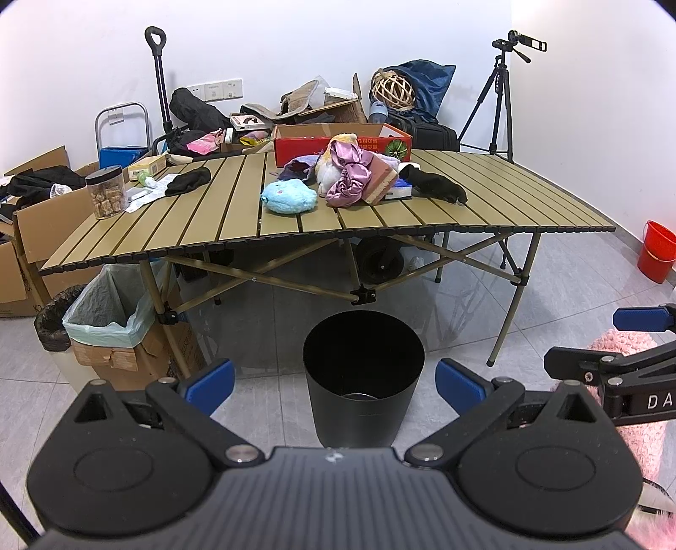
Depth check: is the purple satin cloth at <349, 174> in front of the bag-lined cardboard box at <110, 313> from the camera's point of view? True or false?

True

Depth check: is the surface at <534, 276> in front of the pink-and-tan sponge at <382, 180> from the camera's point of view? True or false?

False

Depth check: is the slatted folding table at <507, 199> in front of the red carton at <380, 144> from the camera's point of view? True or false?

True

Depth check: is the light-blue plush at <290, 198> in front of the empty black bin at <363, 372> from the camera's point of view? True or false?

True

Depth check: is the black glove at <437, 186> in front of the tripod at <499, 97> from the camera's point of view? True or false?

True

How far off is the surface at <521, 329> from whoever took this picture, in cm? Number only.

95

